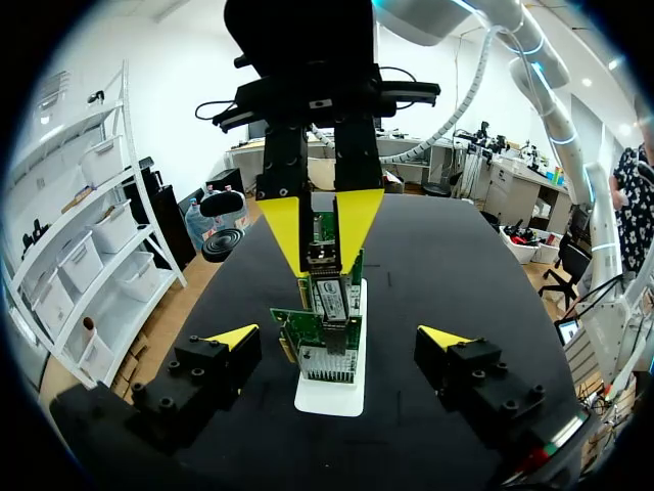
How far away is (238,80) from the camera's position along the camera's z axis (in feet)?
6.970

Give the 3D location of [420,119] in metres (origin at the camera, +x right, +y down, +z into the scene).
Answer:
(1.129, -1.774, 2.365)

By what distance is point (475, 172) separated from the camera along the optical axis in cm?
196.5

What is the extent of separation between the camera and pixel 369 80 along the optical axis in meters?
0.095

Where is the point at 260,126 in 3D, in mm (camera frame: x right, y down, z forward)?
(-1140, -1833, 2659)

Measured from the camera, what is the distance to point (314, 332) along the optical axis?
15.5cm

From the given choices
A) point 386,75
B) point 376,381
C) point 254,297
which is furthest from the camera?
point 386,75

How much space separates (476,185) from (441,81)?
157.5 cm

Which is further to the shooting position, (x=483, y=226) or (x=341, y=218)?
(x=483, y=226)

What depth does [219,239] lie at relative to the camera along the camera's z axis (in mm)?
1217

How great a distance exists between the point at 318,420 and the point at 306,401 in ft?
0.094

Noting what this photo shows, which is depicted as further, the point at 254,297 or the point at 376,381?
the point at 254,297

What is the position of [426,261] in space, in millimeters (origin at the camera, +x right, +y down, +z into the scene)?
(182, 23, 412)

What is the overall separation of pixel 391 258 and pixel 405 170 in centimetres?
266.0

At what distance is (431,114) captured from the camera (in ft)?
7.541

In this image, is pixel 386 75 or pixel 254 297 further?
pixel 386 75

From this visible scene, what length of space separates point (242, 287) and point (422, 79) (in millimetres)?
3168

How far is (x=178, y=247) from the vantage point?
1.467m

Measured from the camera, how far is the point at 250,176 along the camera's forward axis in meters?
2.920

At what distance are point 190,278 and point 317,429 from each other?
1740 millimetres

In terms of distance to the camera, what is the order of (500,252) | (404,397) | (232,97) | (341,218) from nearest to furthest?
(341,218) → (404,397) → (500,252) → (232,97)

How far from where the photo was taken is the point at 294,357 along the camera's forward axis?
17.7 centimetres

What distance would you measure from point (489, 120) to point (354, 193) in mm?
3412
